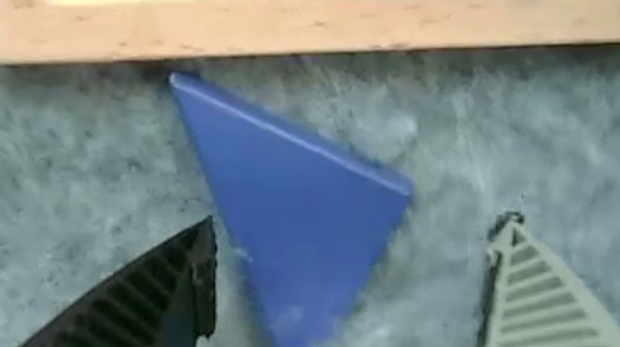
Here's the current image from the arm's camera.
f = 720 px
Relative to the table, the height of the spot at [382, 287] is 0.0cm.
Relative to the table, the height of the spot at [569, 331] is 4.3cm.
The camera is 13.0cm above the table.
